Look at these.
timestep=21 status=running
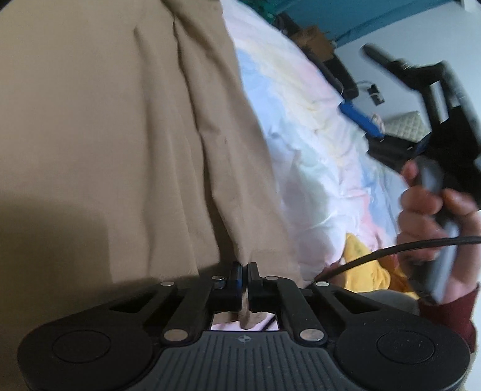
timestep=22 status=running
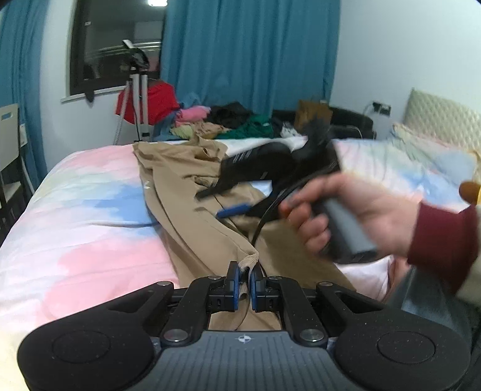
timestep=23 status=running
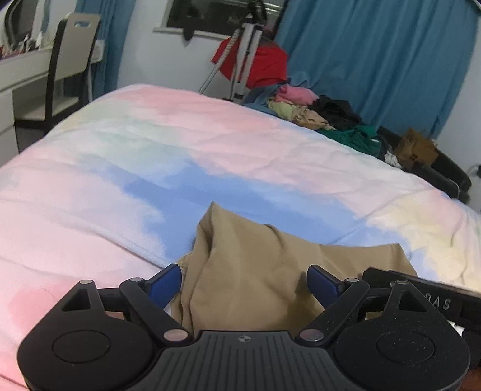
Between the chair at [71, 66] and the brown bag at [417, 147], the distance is 223.9 centimetres.
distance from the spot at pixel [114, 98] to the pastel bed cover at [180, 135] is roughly 20.5 centimetres
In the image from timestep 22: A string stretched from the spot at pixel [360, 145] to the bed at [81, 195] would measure 120.3 centimetres.
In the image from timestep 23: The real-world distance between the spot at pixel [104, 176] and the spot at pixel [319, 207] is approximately 27.2 centimetres.
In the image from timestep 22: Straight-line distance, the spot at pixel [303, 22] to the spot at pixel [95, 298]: 237.6 centimetres.
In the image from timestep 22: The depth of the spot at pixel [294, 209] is 24.7 centimetres.
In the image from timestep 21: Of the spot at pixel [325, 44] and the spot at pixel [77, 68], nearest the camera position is the spot at pixel [77, 68].
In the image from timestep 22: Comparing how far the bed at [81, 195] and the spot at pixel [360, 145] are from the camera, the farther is the spot at pixel [360, 145].
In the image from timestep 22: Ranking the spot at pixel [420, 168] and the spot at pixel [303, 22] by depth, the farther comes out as the spot at pixel [303, 22].
